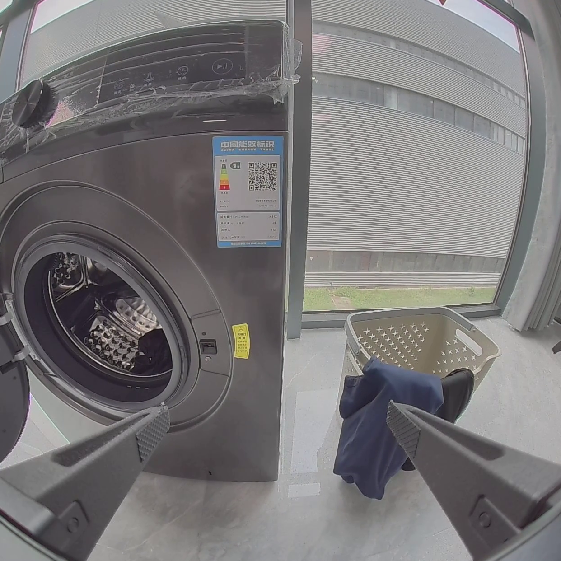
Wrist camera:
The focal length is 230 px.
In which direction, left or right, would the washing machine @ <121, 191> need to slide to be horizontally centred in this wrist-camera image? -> right
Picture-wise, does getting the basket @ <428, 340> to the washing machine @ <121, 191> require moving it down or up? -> up
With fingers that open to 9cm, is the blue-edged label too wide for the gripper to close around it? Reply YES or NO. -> NO
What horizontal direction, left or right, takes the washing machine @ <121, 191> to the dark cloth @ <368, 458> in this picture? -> right
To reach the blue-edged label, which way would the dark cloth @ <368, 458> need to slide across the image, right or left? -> left
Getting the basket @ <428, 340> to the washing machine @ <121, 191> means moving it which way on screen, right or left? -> left
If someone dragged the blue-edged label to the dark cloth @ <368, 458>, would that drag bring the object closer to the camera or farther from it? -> farther
